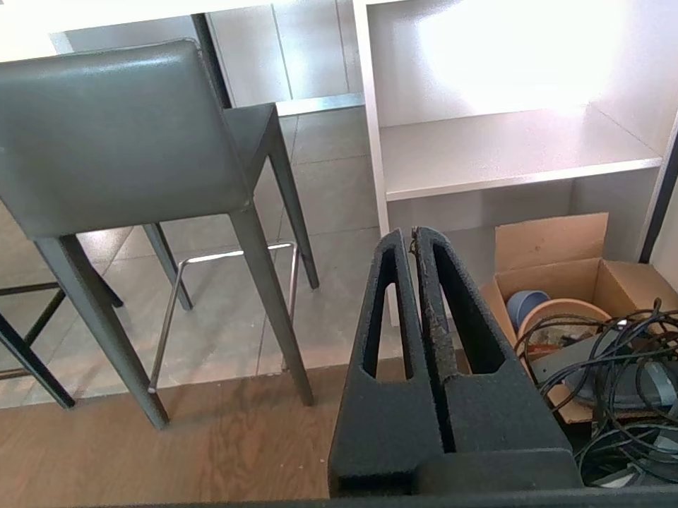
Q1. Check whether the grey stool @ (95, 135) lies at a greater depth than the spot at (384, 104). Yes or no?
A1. no

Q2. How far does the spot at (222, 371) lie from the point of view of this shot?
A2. 1213 mm from the camera.

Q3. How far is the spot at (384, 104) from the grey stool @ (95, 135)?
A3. They're about 661 mm apart.

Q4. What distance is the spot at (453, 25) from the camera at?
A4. Approximately 1003 mm.

